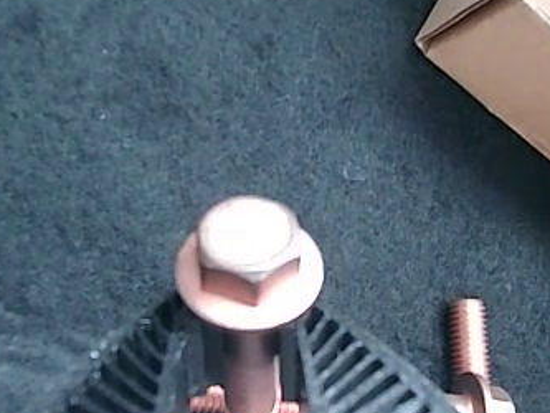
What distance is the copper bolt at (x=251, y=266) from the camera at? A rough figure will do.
Somewhere near 10 centimeters.
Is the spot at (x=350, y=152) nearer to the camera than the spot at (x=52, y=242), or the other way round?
That would be the spot at (x=52, y=242).
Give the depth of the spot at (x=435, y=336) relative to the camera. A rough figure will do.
Somewhere near 18 centimeters.
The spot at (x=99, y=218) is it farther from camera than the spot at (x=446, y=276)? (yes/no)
no
